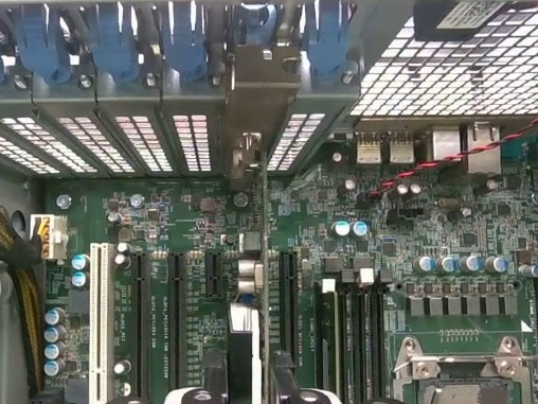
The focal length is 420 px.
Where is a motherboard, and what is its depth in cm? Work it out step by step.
Location: (401, 292)
Opposite edges: (46, 295), (536, 301)
Size in pixels = √((536 - 46)² + (301 - 295)²) = 490 px
True size ≈ 27.2 cm
Distance from the camera = focal length · true size / size in pixels = 420 · 27.2 / 490 = 23.3 cm
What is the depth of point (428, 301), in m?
0.228
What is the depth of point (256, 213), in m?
0.234
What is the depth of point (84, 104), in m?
0.132
